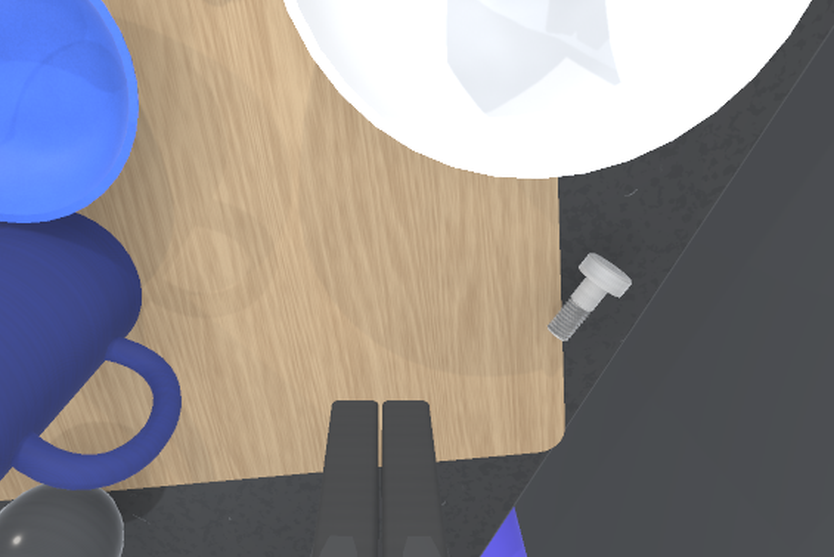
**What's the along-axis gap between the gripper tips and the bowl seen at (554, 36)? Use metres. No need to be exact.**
0.11 metres.

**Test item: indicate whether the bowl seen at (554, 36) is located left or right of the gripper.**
Right.

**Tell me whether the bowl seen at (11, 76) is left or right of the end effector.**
Left.

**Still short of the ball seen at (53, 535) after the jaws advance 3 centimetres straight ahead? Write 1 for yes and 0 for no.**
1

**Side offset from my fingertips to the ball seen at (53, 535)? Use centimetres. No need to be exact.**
13 centimetres left.

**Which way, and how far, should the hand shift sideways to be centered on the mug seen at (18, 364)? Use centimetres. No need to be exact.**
10 centimetres left.

